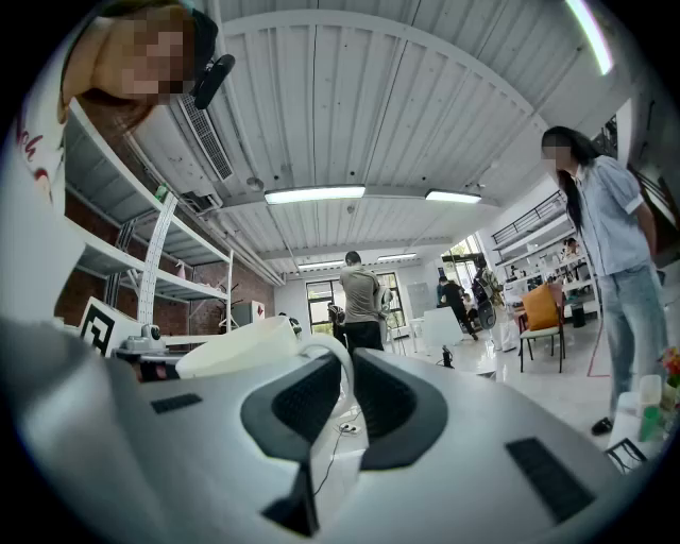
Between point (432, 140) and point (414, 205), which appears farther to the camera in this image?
point (414, 205)

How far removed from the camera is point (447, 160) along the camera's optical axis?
1.875 m

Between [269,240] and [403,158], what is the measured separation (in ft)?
10.051

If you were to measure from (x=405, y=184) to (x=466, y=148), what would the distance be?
3.619 ft

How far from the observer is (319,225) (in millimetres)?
3170

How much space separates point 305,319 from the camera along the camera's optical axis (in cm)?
512.3

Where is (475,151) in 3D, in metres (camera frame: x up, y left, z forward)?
(1.775, -1.943, 1.648)

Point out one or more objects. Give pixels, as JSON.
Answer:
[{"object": "white handle", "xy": [345, 362]}]

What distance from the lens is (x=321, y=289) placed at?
17.803 ft

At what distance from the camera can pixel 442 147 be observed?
1653 millimetres

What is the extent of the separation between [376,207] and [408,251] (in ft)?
8.250

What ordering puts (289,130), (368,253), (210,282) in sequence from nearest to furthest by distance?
(289,130) < (210,282) < (368,253)

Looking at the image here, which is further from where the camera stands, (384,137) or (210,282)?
(210,282)

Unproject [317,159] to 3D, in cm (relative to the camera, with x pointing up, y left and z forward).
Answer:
(138.3, 34.4, 175.6)

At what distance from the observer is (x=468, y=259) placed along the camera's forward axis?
18.052ft

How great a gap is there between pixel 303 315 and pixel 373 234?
342.7cm

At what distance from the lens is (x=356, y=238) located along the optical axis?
393.9cm

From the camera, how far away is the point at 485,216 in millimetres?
3402
